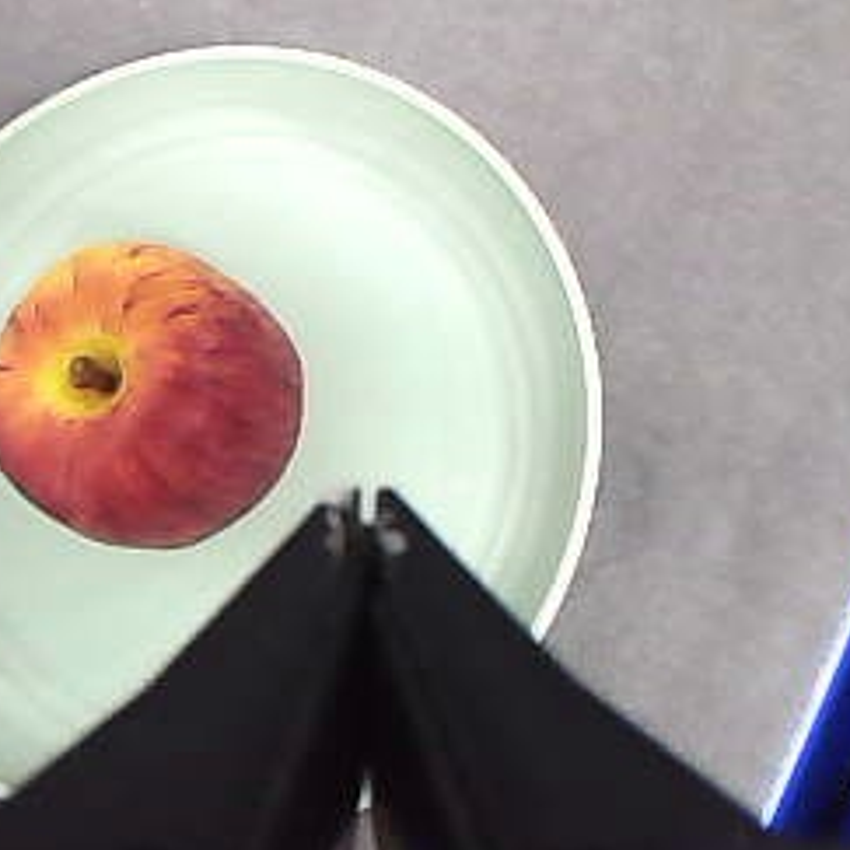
[request] Reading the photo left to right like a line of English text, do you come to the apple after or before the photo's centre?
[reply] before
[request] Which side edge, right or left, would the apple leave the frame through if it took the longest horizontal path out?
[reply] right
